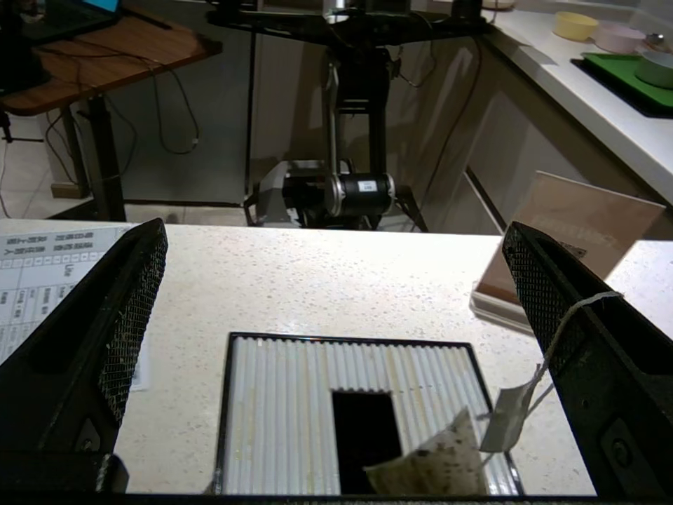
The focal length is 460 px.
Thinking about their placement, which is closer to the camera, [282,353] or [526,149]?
[282,353]

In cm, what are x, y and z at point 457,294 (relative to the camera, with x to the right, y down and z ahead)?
(12.8, 4.5, 50.2)

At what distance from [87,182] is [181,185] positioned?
1.201 feet

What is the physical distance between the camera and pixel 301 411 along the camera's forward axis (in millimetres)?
207

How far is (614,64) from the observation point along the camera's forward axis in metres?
1.125

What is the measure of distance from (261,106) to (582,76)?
108.7 centimetres

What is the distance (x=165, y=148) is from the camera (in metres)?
1.786

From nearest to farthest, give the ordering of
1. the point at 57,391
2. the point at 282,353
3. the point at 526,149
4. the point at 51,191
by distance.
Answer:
the point at 57,391 → the point at 282,353 → the point at 526,149 → the point at 51,191

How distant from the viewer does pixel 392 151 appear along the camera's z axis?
6.240 feet

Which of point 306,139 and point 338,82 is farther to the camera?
point 306,139

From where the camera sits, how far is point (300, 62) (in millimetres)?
1653

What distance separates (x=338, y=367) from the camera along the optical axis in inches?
9.03

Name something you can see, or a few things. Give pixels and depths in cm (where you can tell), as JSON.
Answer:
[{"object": "tea bag", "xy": [435, 469]}, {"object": "tissue box", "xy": [284, 407], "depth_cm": 20.8}]

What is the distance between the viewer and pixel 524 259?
11.5 centimetres

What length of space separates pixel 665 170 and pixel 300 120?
1.286 metres

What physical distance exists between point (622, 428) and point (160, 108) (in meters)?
1.822

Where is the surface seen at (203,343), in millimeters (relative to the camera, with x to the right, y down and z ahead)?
(-119, 81, 400)

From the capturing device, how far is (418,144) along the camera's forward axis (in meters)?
1.880
